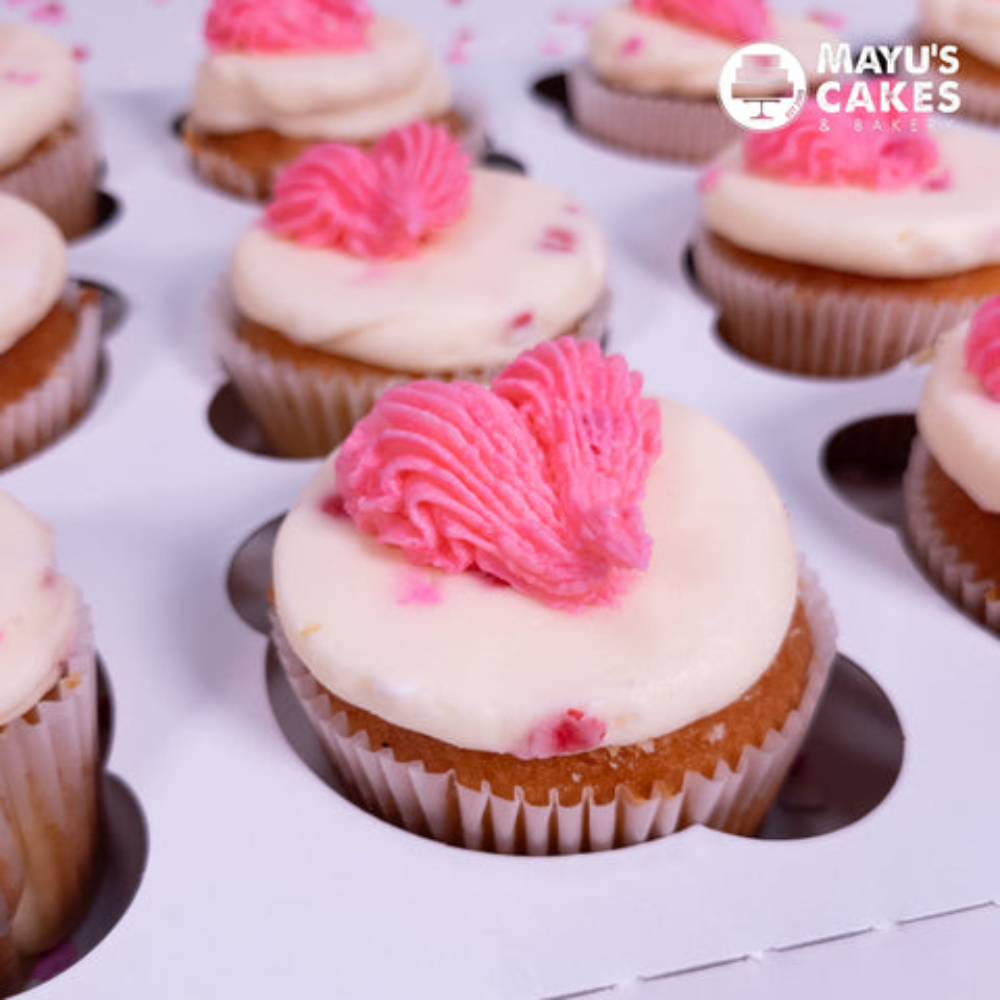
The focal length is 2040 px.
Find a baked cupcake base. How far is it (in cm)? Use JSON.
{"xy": [592, 780], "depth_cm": 24.8}
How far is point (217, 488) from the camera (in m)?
0.303
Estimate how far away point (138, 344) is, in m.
0.336
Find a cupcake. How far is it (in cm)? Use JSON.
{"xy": [548, 613], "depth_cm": 25.1}
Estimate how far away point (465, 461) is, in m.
0.256
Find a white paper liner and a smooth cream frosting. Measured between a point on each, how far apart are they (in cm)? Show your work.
White paper liner: at (553, 817), depth: about 25.1 cm
Smooth cream frosting: at (536, 644), depth: about 24.8 cm
Gap across the image: about 2.2 cm
Depth gap = 25.1 - 24.8 = 0.3 cm
Straight-line distance = sqrt(gap across the image^2 + depth gap^2) = sqrt(2.2^2 + 0.3^2) = 2.2 cm
